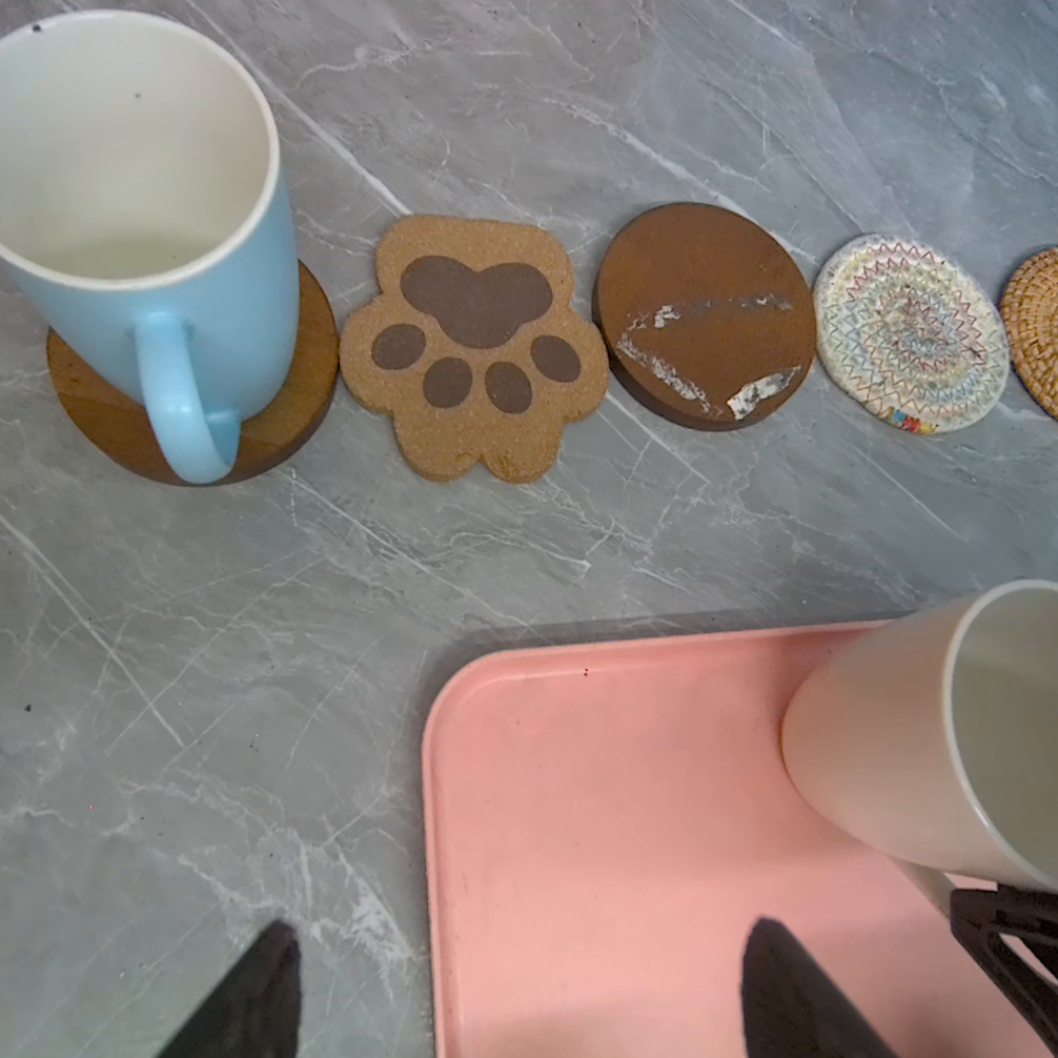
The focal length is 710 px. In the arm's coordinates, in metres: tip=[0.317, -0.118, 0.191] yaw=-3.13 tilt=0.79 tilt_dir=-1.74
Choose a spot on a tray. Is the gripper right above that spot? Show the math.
Tray: pixel (624, 829)
Where the gripper would land: (435, 867)
Error right in the picture ≈ 0.072 m
Error up in the picture ≈ 0.010 m
Picture right, in the arm's axes = (cos(yaw), sin(yaw)) = (cos(-3.13), sin(-3.13)) = (-1.000, -0.012)
Picture up, in the arm's axes = (-sin(yaw), cos(yaw)) = (0.012, -1.000)
Move = error right * picture right + error up * picture up = 0.072 * (-1.000, -0.012) + 0.010 * (0.012, -1.000) = (-0.072, -0.011) m
Target = tip + move = (0.317, -0.118) + (-0.072, -0.011) = (0.245, -0.129) m
Distance to move = sqrt((-0.072)^2 + (-0.011)^2) = 0.073 m
Lined up (within 0.02 m)? 0.073 >= 0.02, so no
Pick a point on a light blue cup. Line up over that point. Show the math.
Light blue cup: pixel (112, 159)
Where the gripper would land: (435, 867)
Error right in the picture ≈ -0.115 m
Error up in the picture ≈ 0.206 m
Picture right, in the arm's axes = (cos(yaw), sin(yaw)) = (cos(-3.13), sin(-3.13)) = (-1.000, -0.012)
Picture up, in the arm's axes = (-sin(yaw), cos(yaw)) = (0.012, -1.000)
Move = error right * picture right + error up * picture up = -0.115 * (-1.000, -0.012) + 0.206 * (0.012, -1.000) = (0.117, -0.205) m
Target = tip + move = (0.317, -0.118) + (0.117, -0.205) = (0.434, -0.323) m
Distance to move = sqrt(0.117^2 + (-0.205)^2) = 0.236 m
Lined up already (within 0.02 m)? 0.236 >= 0.02, so no
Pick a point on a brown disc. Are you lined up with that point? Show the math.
Brown disc: pixel (700, 294)
Where the gripper would land: (435, 867)
Error right in the picture ≈ 0.117 m
Error up in the picture ≈ 0.233 m
Picture right, in the arm's axes = (cos(yaw), sin(yaw)) = (cos(-3.13), sin(-3.13)) = (-1.000, -0.012)
Picture up, in the arm's axes = (-sin(yaw), cos(yaw)) = (0.012, -1.000)
Move = error right * picture right + error up * picture up = 0.117 * (-1.000, -0.012) + 0.233 * (0.012, -1.000) = (-0.114, -0.234) m
Target = tip + move = (0.317, -0.118) + (-0.114, -0.234) = (0.203, -0.352) m
Distance to move = sqrt((-0.114)^2 + (-0.234)^2) = 0.260 m
Lined up (within 0.02 m)? 0.260 >= 0.02, so no
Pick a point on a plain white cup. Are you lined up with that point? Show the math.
Plain white cup: pixel (981, 737)
Where the gripper would land: (435, 867)
Error right in the picture ≈ 0.198 m
Error up in the picture ≈ 0.040 m
Picture right, in the arm's axes = (cos(yaw), sin(yaw)) = (cos(-3.13), sin(-3.13)) = (-1.000, -0.012)
Picture up, in the arm's axes = (-sin(yaw), cos(yaw)) = (0.012, -1.000)
Move = error right * picture right + error up * picture up = 0.198 * (-1.000, -0.012) + 0.040 * (0.012, -1.000) = (-0.198, -0.042) m
Target = tip + move = (0.317, -0.118) + (-0.198, -0.042) = (0.119, -0.160) m
Distance to move = sqrt((-0.198)^2 + (-0.042)^2) = 0.202 m
Lined up (within 0.02 m)? 0.202 >= 0.02, so no
